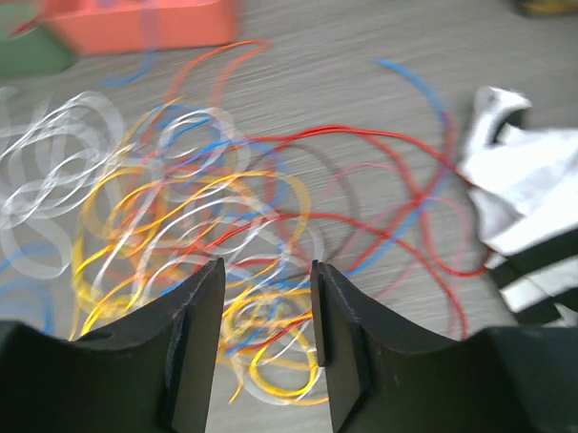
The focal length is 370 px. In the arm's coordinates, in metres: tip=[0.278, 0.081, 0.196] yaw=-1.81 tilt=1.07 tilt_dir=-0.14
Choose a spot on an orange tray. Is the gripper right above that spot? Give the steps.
Orange tray: pixel (94, 28)
Spot straight below the gripper: (308, 289)
Gap right in the picture: about -0.201 m
Gap up in the picture: about 0.247 m
Picture right, in the arm's axes = (cos(yaw), sin(yaw)) = (cos(-1.81), sin(-1.81)) = (-0.237, -0.972)
Picture up, in the arm's axes = (-sin(yaw), cos(yaw)) = (0.972, -0.237)
Move = gap right * picture right + gap up * picture up = -0.201 * (-0.237, -0.972) + 0.247 * (0.972, -0.237) = (0.288, 0.137) m
Target = tip + move = (0.278, 0.081) + (0.288, 0.137) = (0.566, 0.218) m
Length of the move = sqrt(0.288^2 + 0.137^2) = 0.319 m
Lined up (within 0.02 m)? 0.319 >= 0.02, so no
